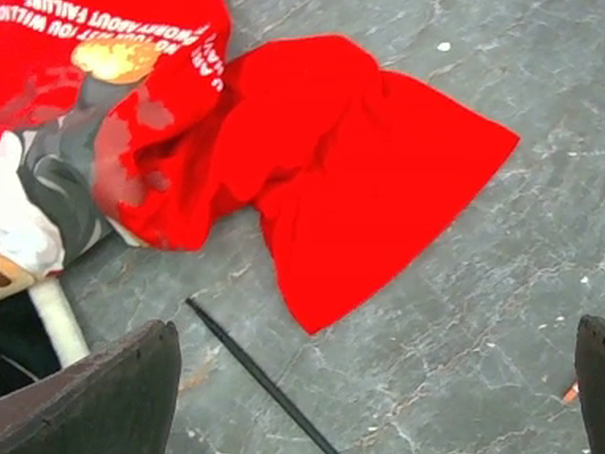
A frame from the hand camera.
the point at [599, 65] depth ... 41 centimetres
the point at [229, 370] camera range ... 40 centimetres
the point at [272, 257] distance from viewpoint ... 42 centimetres
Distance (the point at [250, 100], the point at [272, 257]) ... 9 centimetres
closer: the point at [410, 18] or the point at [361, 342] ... The point at [361, 342]
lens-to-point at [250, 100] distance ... 41 centimetres
